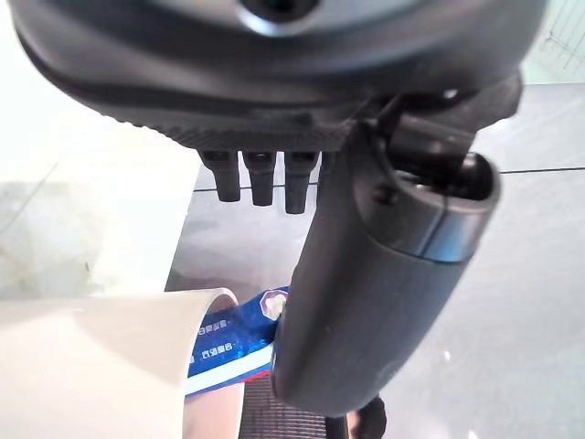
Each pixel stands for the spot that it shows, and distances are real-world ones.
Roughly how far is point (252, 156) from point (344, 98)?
3.45 inches

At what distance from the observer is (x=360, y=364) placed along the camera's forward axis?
2.77 inches

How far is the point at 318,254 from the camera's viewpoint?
0.201ft

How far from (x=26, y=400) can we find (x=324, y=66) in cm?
13.0

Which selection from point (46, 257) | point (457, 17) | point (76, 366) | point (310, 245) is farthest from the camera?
point (46, 257)

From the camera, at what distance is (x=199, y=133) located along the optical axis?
7.0cm

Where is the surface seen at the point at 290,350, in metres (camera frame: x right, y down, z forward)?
(0.000, 0.034, 0.078)

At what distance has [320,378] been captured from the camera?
0.251 ft

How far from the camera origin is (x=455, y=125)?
5.0 cm

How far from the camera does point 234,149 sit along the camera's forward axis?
84 millimetres

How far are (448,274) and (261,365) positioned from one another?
7.7 centimetres

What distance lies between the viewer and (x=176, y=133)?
2.63 inches

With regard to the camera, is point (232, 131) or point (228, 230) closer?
point (232, 131)

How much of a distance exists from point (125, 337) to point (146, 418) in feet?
0.102

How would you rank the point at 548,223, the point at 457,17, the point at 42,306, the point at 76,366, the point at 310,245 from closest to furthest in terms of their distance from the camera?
the point at 457,17 < the point at 310,245 < the point at 76,366 < the point at 42,306 < the point at 548,223

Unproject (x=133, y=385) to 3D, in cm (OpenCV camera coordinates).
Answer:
(-5.0, 5.0, 8.8)

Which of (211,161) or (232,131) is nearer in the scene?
(232,131)

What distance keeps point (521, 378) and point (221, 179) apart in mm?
1115

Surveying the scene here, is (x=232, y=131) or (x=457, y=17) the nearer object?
(x=457, y=17)

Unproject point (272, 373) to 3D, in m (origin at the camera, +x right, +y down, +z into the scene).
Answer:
(-0.006, 0.049, 0.093)

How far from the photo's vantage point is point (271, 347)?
0.103 metres

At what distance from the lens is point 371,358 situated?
6.8 centimetres

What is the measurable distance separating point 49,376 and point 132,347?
2.8 centimetres
